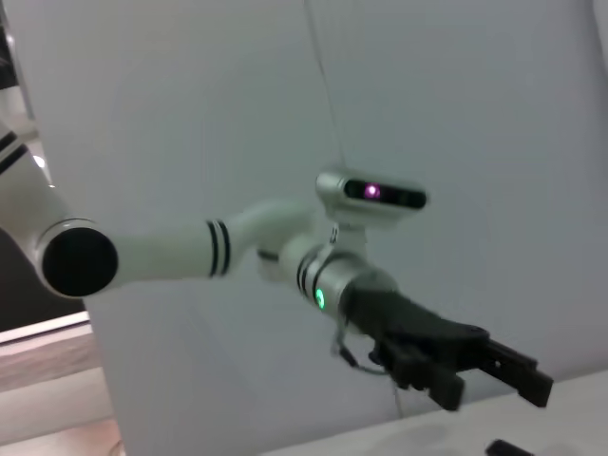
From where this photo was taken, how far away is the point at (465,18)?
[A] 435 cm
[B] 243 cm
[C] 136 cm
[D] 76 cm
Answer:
D
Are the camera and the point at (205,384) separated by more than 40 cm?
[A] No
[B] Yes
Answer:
B
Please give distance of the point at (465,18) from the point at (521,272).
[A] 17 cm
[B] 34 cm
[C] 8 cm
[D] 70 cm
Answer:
B
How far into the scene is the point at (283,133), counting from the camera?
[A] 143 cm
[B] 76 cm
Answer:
B
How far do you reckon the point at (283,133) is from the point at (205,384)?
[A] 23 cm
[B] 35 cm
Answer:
B
